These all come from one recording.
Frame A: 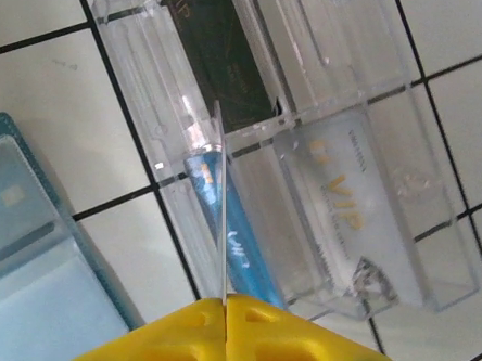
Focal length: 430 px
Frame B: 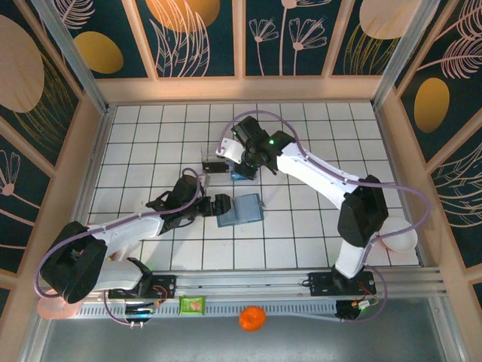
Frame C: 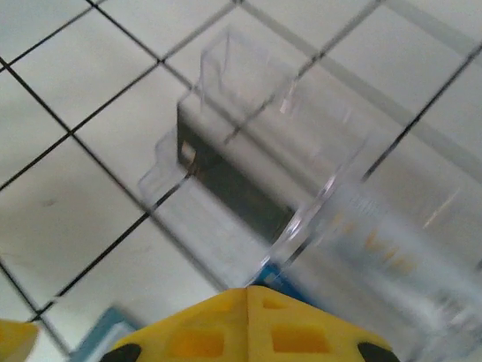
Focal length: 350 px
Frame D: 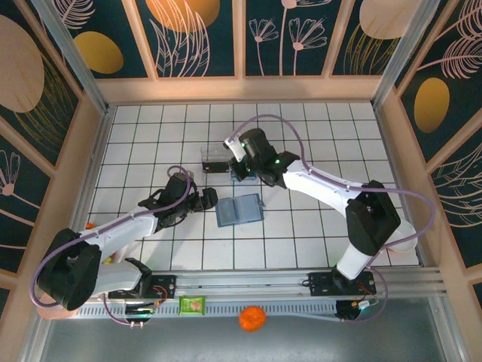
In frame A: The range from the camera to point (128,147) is 24.1 cm.
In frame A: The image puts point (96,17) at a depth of 23.3 cm.
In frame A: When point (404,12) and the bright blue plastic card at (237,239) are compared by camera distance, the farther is point (404,12).
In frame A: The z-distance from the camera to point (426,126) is 30.2 cm.
